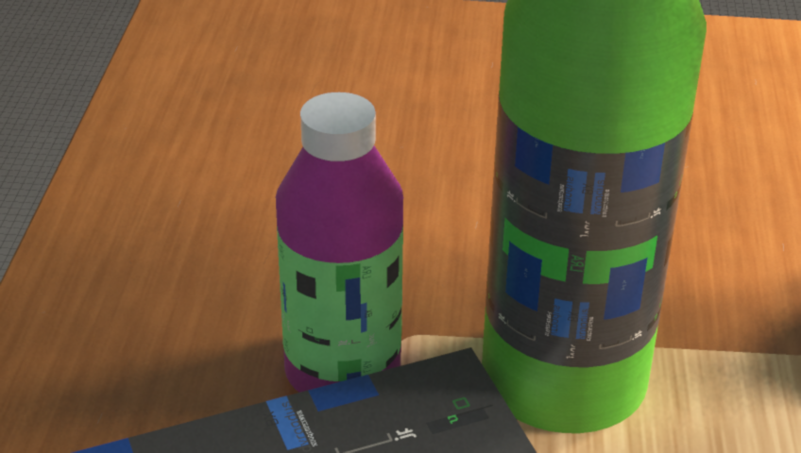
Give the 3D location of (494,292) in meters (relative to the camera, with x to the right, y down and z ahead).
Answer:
(0.040, 0.028, 0.611)

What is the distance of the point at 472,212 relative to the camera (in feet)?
2.468

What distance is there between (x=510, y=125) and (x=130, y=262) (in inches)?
9.74

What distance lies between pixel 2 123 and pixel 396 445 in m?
1.632

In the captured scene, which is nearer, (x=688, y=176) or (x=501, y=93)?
(x=501, y=93)

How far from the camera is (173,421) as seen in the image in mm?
633

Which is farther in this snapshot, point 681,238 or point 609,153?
point 681,238

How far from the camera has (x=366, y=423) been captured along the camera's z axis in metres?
0.600

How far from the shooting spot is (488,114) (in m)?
0.824

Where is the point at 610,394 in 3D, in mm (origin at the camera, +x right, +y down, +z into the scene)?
(90, 72, 618)

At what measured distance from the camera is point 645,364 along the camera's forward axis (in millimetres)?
625

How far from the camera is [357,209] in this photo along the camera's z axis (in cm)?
58.0

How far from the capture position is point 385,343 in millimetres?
629

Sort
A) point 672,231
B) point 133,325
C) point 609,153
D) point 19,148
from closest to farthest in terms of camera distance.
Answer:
1. point 609,153
2. point 672,231
3. point 133,325
4. point 19,148

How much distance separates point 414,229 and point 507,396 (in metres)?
0.137

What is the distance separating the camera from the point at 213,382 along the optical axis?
0.652 meters

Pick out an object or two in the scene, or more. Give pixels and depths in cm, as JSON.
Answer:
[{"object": "bottle", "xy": [339, 248], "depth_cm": 58.4}]

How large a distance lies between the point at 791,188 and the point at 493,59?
19.9cm
